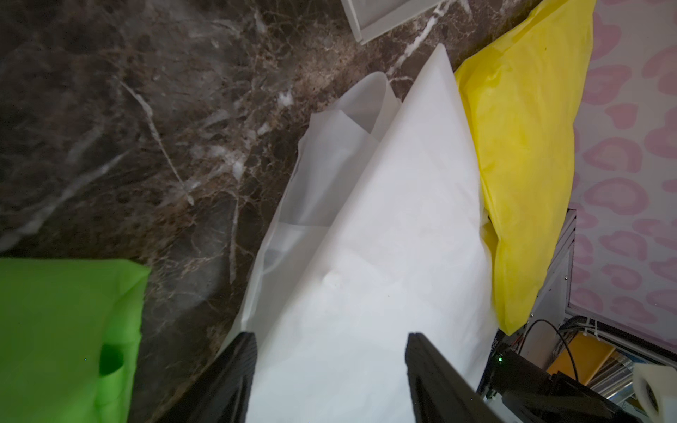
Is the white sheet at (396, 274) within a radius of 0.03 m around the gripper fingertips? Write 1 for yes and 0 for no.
0
